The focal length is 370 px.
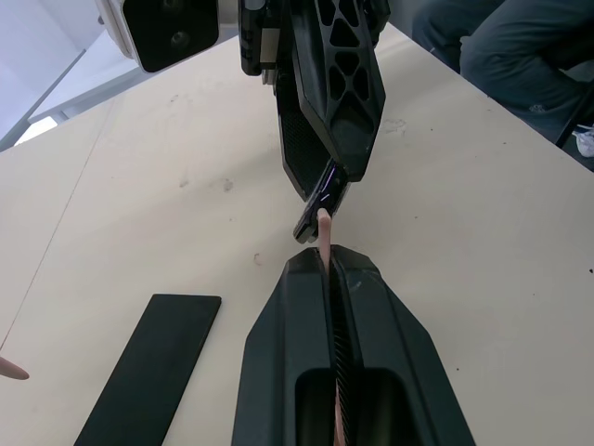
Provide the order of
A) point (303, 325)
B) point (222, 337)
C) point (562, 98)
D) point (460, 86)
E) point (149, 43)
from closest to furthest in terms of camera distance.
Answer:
1. point (303, 325)
2. point (149, 43)
3. point (222, 337)
4. point (460, 86)
5. point (562, 98)

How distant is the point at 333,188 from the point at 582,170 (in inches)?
6.20

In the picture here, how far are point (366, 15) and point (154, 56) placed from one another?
0.086m

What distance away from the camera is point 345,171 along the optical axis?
0.351 feet

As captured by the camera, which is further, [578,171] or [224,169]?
[224,169]

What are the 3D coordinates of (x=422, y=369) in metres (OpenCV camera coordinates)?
(0.021, 0.025, 0.061)

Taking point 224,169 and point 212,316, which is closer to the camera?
point 212,316

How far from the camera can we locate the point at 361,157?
4.24 inches

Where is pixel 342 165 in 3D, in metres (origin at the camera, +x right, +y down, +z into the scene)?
(0.014, -0.017, 0.107)

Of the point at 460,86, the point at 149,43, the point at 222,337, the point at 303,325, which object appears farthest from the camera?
the point at 460,86

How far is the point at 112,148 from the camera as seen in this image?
48.3 cm

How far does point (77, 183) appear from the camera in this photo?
44.8 centimetres

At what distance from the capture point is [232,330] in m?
0.201

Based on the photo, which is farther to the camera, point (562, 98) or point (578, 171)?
point (562, 98)

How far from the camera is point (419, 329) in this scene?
66 mm

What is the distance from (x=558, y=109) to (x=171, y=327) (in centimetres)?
101.6

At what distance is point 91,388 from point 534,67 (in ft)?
3.386

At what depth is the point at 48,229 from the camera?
0.390 meters

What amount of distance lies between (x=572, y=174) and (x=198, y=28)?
0.197 metres

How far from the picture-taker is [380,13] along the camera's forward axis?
0.437 feet

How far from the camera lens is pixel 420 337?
0.065 metres

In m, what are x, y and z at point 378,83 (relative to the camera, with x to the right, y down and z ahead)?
(0.027, -0.044, 0.116)

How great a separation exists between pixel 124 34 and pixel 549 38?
98.1 centimetres
